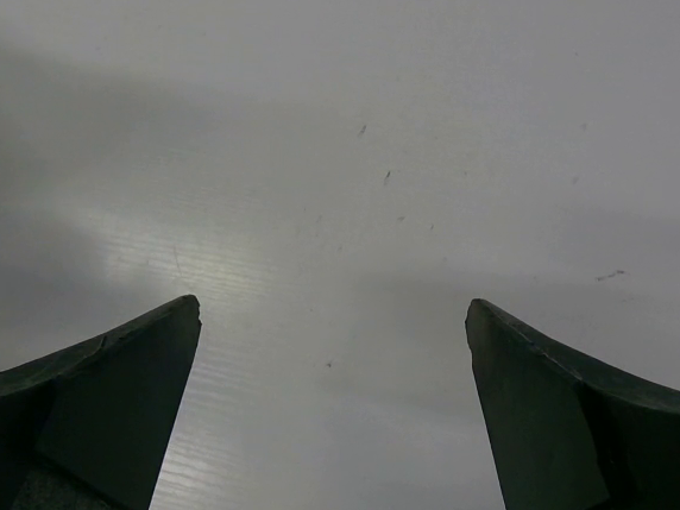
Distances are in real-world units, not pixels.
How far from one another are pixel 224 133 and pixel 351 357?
6.51 inches

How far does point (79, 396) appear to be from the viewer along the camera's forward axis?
8.6cm

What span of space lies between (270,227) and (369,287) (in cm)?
7.1

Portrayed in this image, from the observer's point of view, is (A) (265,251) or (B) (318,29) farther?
(B) (318,29)

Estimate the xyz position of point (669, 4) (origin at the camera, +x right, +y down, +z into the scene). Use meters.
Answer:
(0.235, -0.179, 0.324)

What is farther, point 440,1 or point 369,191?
point 440,1

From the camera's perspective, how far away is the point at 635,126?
303 millimetres

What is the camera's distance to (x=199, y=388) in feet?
0.890

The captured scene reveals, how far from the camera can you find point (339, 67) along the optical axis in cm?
31.6

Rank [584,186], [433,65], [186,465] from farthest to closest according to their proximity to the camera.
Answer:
[433,65] > [584,186] > [186,465]

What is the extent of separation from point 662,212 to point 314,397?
0.804 feet

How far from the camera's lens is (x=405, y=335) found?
27.5 cm

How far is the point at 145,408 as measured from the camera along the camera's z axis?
4.46 inches

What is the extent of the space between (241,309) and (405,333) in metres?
0.098

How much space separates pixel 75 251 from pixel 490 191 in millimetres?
262

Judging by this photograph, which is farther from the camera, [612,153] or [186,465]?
[612,153]

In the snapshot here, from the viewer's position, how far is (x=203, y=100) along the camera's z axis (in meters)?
0.313

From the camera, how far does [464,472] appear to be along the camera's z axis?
0.258 m

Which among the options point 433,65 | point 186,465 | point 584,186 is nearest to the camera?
point 186,465

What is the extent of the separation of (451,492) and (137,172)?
0.885 feet

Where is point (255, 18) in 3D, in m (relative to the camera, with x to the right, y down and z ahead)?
(-0.060, -0.166, 0.327)

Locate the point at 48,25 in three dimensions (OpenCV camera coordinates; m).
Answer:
(-0.206, -0.162, 0.329)

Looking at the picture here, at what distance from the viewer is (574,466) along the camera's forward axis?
0.077m
